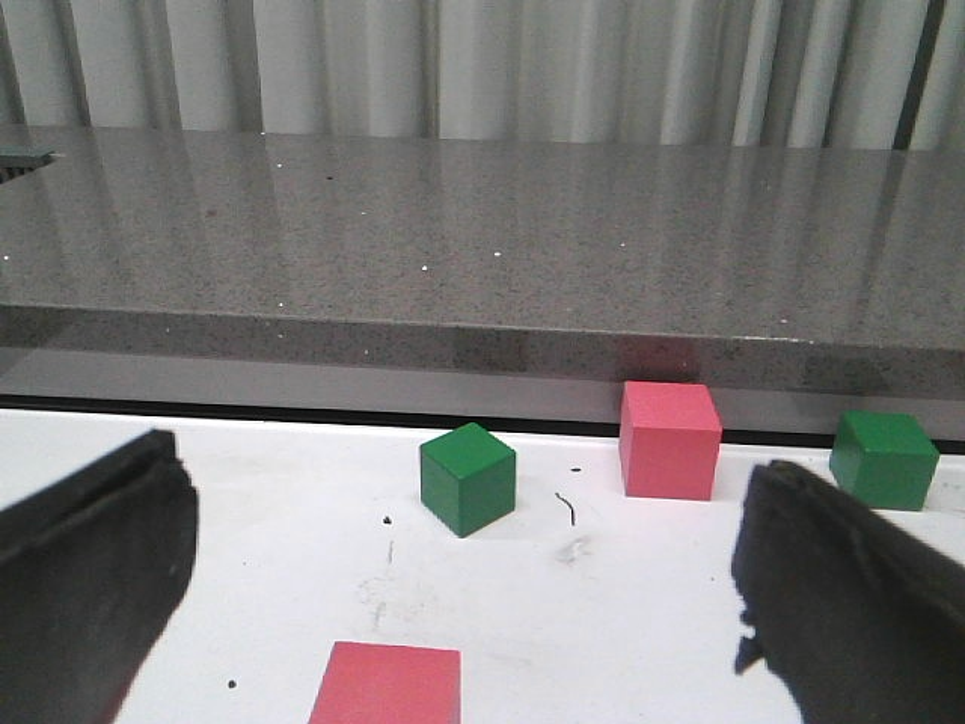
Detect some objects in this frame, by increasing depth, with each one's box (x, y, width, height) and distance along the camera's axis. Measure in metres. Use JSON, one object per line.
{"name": "red block", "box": [309, 641, 152, 83], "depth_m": 0.322}
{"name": "green block", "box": [421, 422, 95, 115], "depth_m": 0.470}
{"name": "green block", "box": [829, 410, 110, 101], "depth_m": 0.498}
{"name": "red block", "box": [620, 382, 102, 119], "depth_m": 0.499}

